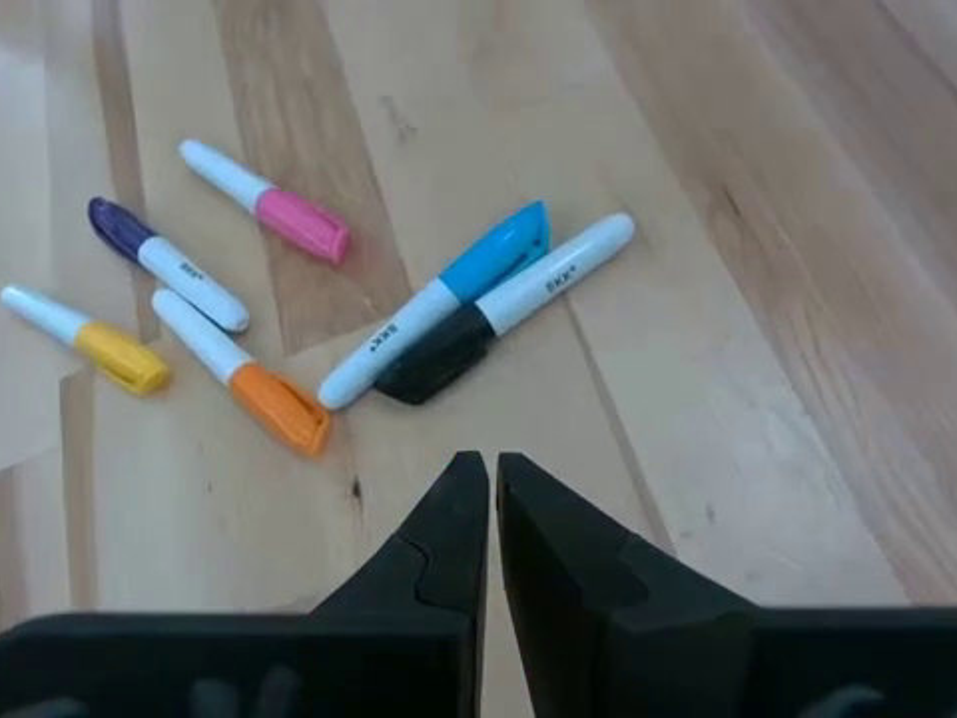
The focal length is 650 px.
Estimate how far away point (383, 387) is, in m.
0.19
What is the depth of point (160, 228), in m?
0.24
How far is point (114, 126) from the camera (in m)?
0.27
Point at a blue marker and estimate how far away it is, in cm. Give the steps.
Position in the image: (511, 248)
Endpoints: (319, 394), (547, 219)
Span in pixels = √((547 - 319)² + (394 - 219)²) = 287 px
True span ≈ 8.5 cm
Depth = focal length × true span / span in pixels = 650 × 8.5 / 287 = 19.3 cm
